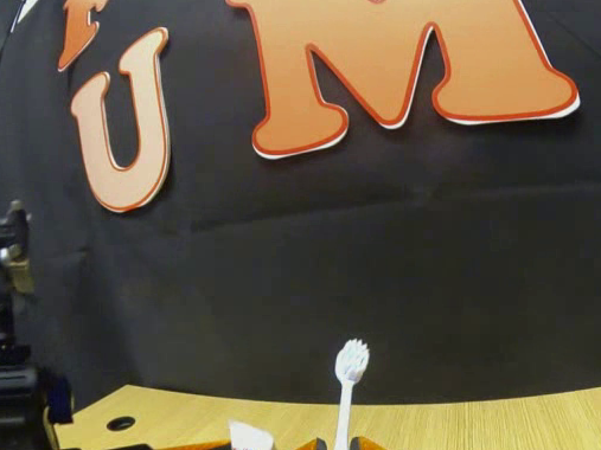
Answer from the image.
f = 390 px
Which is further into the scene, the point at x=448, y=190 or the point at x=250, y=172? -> The point at x=250, y=172.
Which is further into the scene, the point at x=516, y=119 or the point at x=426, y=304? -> The point at x=426, y=304.
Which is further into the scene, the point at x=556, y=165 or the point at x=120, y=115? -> The point at x=120, y=115.
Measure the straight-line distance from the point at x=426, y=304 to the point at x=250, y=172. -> Around 26.9 centimeters.
